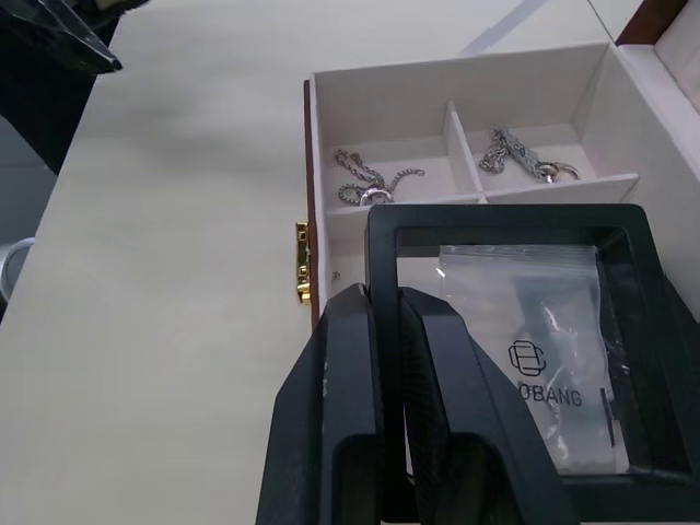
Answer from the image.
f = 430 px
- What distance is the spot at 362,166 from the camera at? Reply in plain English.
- It's about 254 mm away.
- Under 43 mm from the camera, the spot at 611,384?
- no
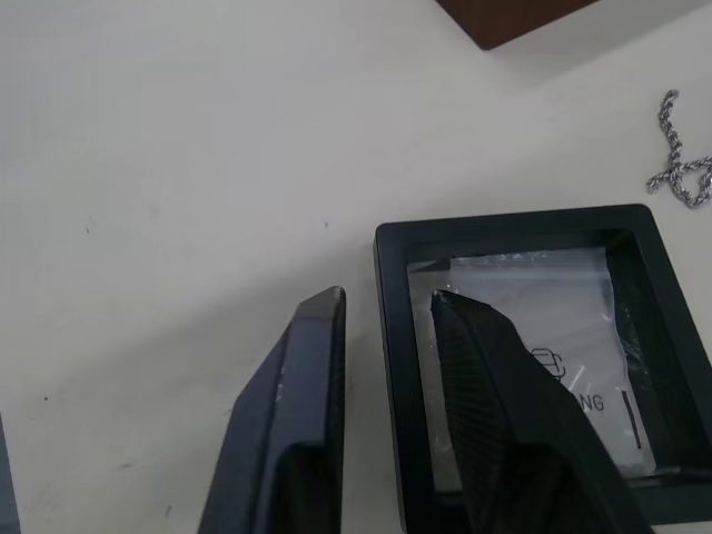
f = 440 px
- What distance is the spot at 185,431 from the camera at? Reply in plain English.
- It's about 104 mm away.
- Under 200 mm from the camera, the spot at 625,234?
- yes
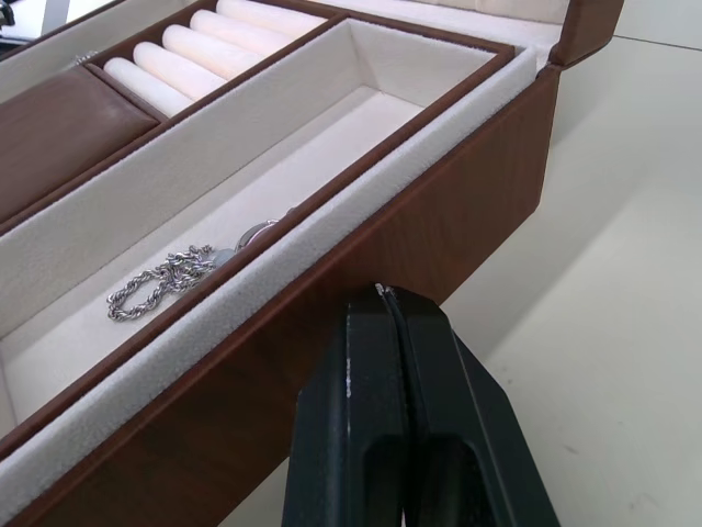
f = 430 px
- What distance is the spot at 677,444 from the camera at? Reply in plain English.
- It's about 96 mm away.
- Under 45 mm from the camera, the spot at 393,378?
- no
